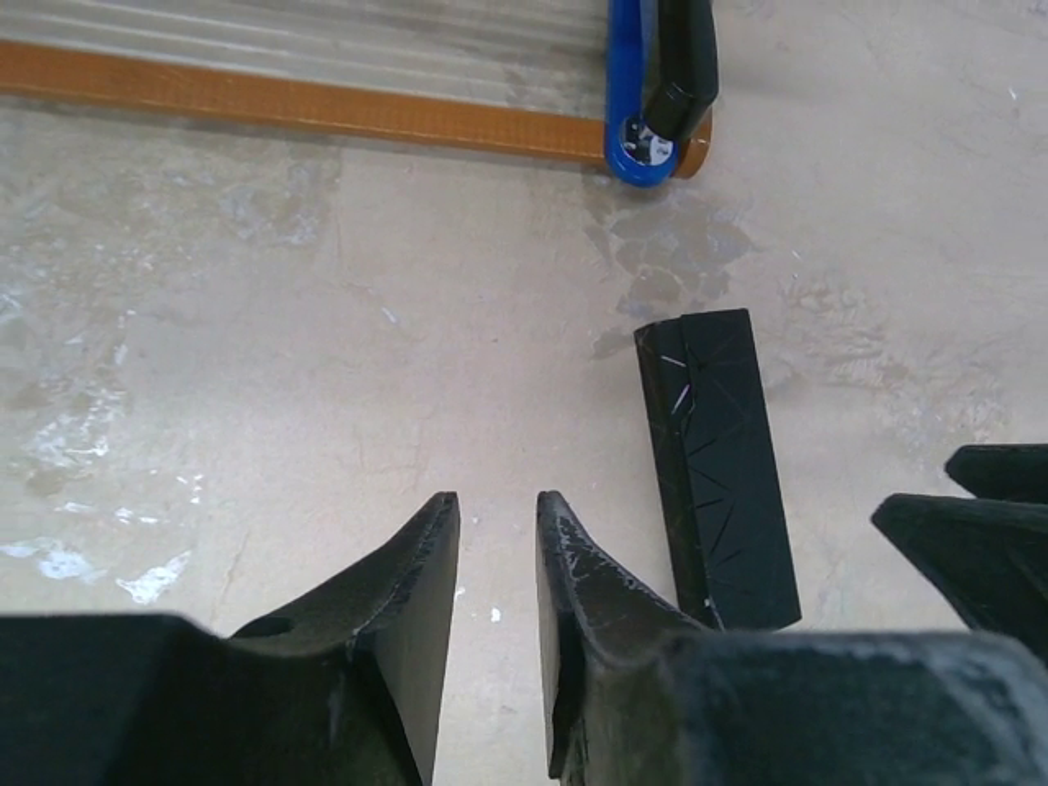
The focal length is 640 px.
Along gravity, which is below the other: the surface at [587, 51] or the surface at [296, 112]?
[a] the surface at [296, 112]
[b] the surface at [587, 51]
[b] the surface at [587, 51]
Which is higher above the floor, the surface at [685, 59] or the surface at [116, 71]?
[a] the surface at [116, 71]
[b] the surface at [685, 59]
[b] the surface at [685, 59]
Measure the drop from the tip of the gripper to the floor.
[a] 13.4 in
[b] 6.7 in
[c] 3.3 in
[b] 6.7 in
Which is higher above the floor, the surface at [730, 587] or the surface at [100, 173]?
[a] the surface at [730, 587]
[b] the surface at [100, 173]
[a] the surface at [730, 587]
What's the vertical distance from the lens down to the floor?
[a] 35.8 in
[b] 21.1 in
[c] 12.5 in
[c] 12.5 in
